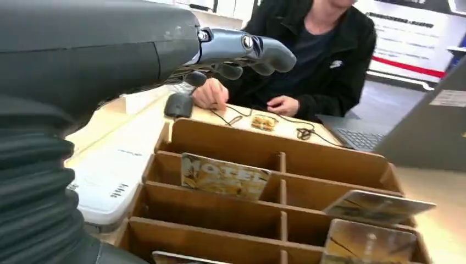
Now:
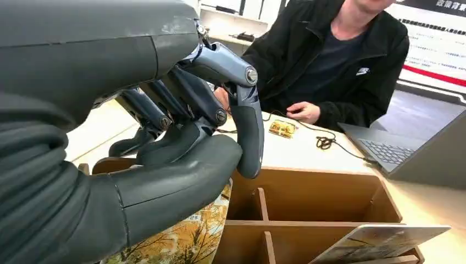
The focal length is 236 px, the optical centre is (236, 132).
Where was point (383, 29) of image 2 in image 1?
[353, 23]
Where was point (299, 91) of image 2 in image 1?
[277, 86]
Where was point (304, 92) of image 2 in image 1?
[282, 86]
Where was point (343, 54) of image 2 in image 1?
[317, 48]
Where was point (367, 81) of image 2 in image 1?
[341, 73]
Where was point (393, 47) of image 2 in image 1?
[362, 40]
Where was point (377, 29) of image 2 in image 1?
[347, 23]
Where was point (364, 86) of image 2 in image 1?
[337, 78]
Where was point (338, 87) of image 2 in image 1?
[314, 80]
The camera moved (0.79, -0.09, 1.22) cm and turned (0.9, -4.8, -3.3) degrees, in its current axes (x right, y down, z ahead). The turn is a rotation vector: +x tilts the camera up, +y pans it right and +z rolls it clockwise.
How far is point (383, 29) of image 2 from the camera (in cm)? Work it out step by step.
Match in image 1: (353, 23)
Lens distortion: small
Without the rotation = (353, 23) rotated by (-0.9, 4.8, 3.3) degrees = (384, 30)
Shift in x = 384 − 383 = 1 px, too small to triangulate
Depth ≈ 71.8 cm
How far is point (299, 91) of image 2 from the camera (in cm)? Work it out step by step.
Match in image 1: (277, 86)
Lens distortion: small
Without the rotation = (277, 86) rotated by (-0.9, 4.8, 3.3) degrees = (300, 92)
Shift in x = 300 − 299 = 1 px, too small to triangulate
Depth ≈ 83.0 cm
